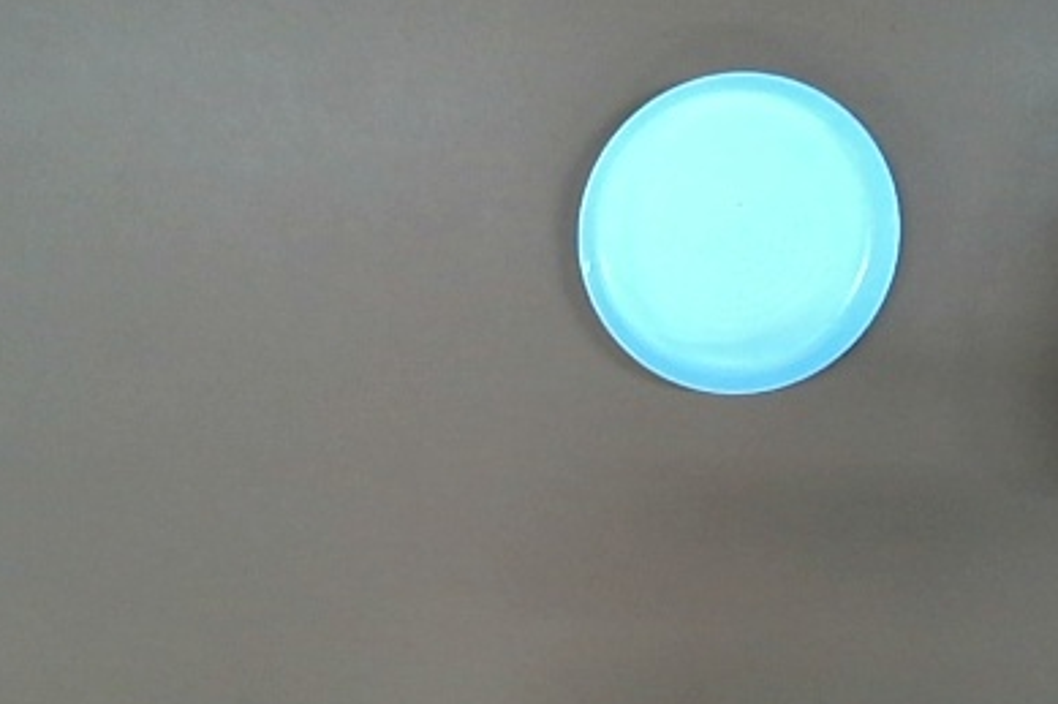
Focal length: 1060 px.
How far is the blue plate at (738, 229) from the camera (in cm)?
61.6
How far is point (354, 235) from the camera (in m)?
0.639
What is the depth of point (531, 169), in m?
0.628
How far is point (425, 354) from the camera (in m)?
0.651
